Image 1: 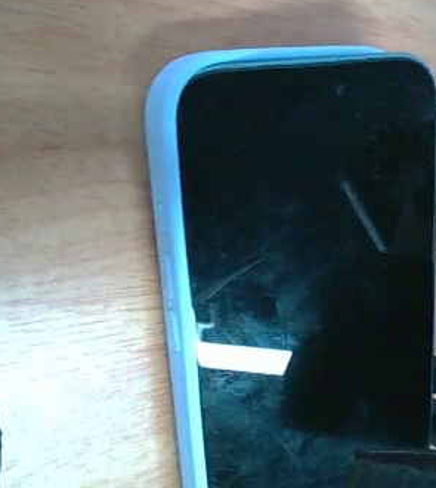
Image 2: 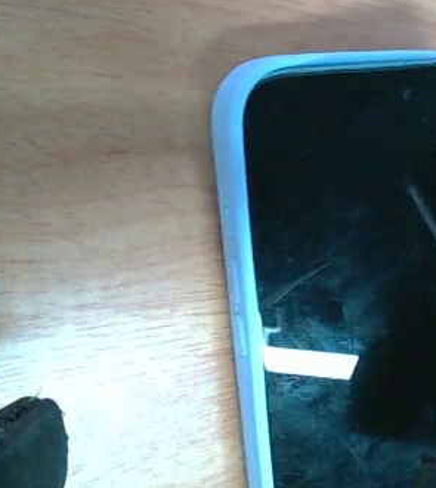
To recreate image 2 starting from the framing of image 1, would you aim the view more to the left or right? left
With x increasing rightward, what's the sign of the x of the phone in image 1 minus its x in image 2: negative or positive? negative
